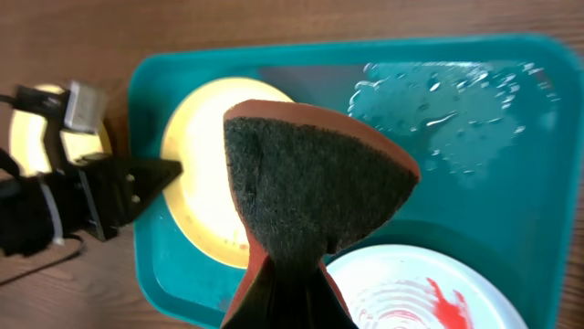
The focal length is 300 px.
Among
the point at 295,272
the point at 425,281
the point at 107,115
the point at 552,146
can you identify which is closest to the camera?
the point at 295,272

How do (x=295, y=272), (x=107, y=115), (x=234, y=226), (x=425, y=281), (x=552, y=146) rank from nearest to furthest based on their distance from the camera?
(x=295, y=272) → (x=552, y=146) → (x=425, y=281) → (x=234, y=226) → (x=107, y=115)

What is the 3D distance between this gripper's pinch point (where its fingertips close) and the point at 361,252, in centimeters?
18.9

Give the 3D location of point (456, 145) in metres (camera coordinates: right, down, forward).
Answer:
(0.136, -0.014, 0.240)

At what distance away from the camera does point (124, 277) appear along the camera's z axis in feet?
1.316

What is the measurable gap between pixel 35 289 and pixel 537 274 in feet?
2.198

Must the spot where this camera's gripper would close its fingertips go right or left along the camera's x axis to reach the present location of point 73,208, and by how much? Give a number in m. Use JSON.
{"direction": "left", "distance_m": 0.181}

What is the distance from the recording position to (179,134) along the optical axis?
0.326 meters

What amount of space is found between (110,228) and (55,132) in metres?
0.092

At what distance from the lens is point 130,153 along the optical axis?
346 millimetres

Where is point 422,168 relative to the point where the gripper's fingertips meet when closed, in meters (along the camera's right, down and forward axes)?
(0.113, -0.030, 0.156)

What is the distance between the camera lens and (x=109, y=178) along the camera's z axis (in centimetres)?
25.6

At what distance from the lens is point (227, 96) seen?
303 millimetres

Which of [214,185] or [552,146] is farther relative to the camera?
[214,185]

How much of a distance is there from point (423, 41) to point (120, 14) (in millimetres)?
338

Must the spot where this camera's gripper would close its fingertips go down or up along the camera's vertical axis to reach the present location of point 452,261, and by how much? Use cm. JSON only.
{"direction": "down", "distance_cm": 4.4}

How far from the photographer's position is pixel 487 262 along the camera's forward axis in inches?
9.51

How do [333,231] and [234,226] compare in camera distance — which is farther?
[234,226]

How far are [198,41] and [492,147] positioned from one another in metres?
0.295

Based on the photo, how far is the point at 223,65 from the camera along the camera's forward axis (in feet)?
0.998

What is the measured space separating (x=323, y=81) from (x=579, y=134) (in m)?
0.190

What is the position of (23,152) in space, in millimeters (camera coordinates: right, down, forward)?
(-381, -16, 420)

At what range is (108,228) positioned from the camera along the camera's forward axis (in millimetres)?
257

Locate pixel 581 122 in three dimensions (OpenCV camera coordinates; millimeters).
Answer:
(198, -28, 199)

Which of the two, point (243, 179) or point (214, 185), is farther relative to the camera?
point (214, 185)

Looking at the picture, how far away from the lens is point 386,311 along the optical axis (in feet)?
0.890

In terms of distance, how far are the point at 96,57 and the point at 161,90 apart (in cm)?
11.5
